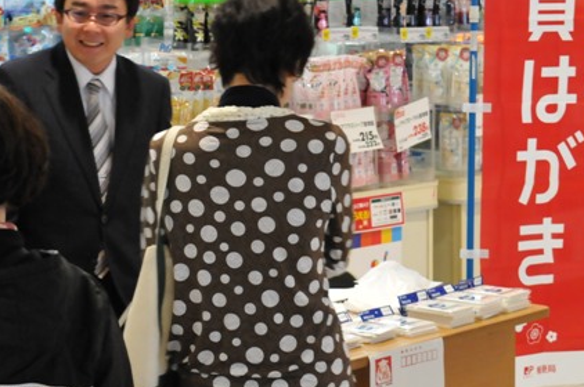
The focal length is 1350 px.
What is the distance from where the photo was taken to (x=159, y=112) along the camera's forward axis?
352 centimetres

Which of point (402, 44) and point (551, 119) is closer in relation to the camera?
point (551, 119)

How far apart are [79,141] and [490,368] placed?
1.68m

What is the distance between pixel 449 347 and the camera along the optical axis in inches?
163

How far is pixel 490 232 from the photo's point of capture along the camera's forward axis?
15.5 feet

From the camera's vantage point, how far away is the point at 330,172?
110 inches

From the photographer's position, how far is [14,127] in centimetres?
202

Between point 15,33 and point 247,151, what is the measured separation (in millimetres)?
3738

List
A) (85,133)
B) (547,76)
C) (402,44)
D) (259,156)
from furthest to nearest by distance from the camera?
(402,44), (547,76), (85,133), (259,156)

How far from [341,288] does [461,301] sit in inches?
18.1

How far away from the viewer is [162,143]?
9.17 feet

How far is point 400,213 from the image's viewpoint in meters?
6.21

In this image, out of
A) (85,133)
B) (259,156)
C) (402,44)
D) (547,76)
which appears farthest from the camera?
(402,44)

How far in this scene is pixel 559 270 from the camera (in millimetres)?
4885

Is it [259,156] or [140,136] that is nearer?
[259,156]

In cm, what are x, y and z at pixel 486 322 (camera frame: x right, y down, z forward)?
(59, 40, 420)

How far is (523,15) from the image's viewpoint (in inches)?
181

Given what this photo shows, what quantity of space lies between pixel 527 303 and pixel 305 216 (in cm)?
184

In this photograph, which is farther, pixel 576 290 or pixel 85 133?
pixel 576 290

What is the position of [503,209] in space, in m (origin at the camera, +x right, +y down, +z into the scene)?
(0.72, 0.05, 4.71)

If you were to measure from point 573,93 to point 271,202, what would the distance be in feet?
7.46

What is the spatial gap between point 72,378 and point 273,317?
742mm

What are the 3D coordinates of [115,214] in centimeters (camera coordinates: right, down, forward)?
(-43, 5, 331)
